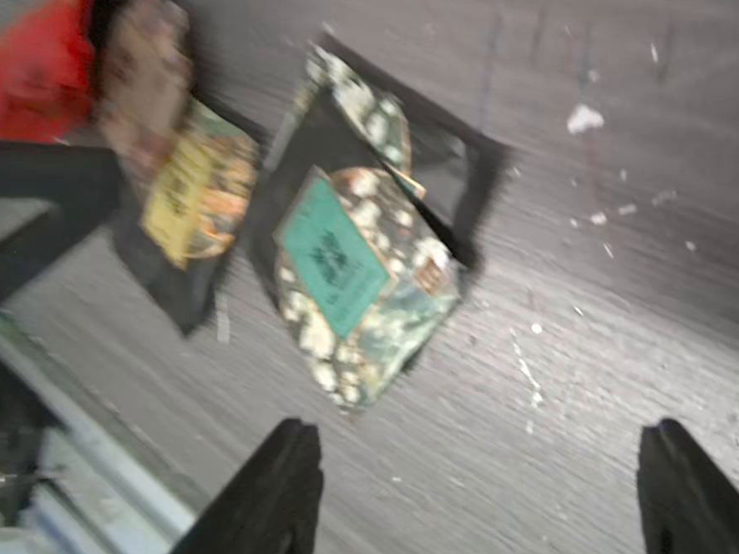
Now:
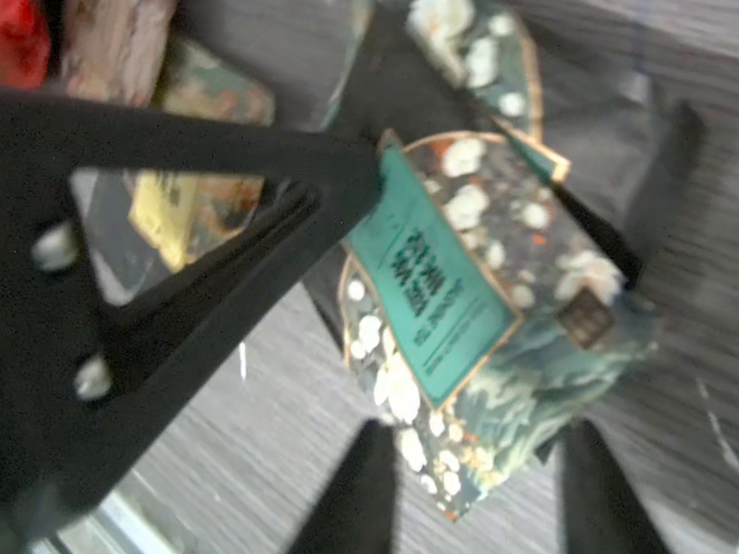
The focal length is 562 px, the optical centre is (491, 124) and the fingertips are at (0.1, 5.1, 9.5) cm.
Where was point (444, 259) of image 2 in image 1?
[348, 247]
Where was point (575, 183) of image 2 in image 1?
[428, 200]
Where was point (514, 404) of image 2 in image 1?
[390, 334]
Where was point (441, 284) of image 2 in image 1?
[346, 263]
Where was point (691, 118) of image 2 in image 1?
[489, 163]
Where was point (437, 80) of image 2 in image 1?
[351, 136]
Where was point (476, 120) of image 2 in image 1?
[373, 162]
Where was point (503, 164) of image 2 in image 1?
[388, 189]
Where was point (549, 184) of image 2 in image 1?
[413, 201]
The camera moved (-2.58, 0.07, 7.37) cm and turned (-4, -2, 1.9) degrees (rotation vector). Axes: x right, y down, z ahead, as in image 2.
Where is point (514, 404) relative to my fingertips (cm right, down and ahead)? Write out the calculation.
In image 1: (390, 334)
Lens distortion: small
Without the rotation = (390, 334) rotated by (4, 2, -1.9) degrees = (418, 292)
Shift in y = 292 - 404 = -112 px
Pixels from centre = 292 - 124 = 168 px
Depth = (focal length * move down - pixels from centre * move ahead) / shift = (562 * 0.07 - 168 * 7.37) / (-112) = (39.34 - 1238.16) / (-112) = -1198.82 / (-112) = 10.7 cm
Right of the camera ~ 0.5 cm
Down from the camera ~ 5.0 cm
From the fingertips = (right, down, depth) - fingertips = (0.5, 5.0, 10.7) - (0.1, 5.1, 9.5) = (0.4, -0.1, 1.2) cm
Between the fingers? maybe
